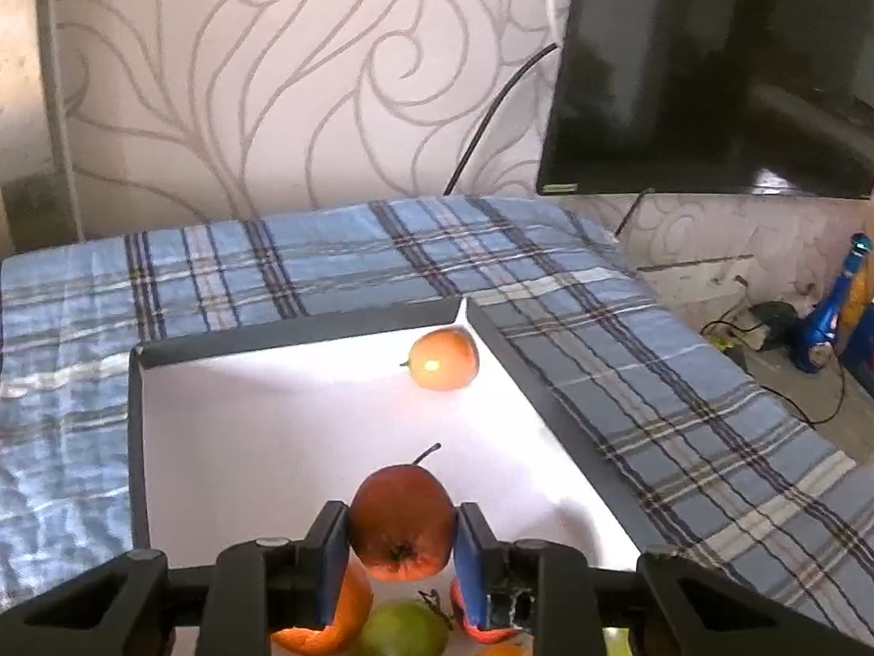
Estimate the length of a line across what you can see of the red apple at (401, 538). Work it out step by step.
Physical size ~ 3.0 cm
Endpoints: (401, 465), (401, 581)
Size in pixels = 581 - 465 = 116 px
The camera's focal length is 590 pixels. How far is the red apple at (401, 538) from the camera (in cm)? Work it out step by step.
Depth = focal length * physical size / size in pixels = 590 * 3.0 / 116 = 15.3 cm
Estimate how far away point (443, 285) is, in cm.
38.8
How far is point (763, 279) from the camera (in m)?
1.026
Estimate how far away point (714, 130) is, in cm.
61.1
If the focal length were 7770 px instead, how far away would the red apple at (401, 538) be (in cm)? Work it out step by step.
Depth = focal length * physical size / size in pixels = 7770 * 3.0 / 116 = 200.9 cm
